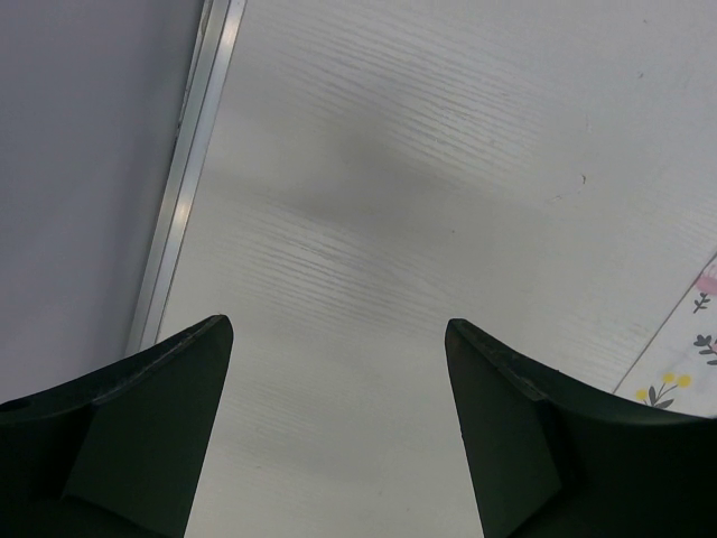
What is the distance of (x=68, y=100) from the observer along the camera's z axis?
172 millimetres

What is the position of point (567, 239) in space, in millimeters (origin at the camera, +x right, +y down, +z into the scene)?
(119, -20, 242)

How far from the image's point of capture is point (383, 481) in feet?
0.999

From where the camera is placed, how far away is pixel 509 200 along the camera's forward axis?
236 millimetres

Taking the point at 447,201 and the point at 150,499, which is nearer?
the point at 150,499

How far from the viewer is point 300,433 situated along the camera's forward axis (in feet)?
0.962

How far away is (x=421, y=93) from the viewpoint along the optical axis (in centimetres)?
22.0

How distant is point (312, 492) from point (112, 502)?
258 mm

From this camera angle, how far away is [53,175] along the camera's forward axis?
0.591ft

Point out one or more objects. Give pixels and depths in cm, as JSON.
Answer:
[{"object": "metal strip", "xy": [185, 191], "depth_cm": 24.8}]

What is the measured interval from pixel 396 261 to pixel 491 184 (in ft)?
0.217

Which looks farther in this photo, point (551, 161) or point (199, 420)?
point (551, 161)

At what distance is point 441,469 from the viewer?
0.980ft

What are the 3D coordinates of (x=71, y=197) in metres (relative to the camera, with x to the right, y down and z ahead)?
(-0.128, -0.035, 0.197)

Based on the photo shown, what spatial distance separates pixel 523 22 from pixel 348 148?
103mm

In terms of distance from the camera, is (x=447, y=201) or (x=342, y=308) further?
(x=342, y=308)

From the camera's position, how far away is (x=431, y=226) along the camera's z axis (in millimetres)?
242

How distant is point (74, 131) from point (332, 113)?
117 millimetres
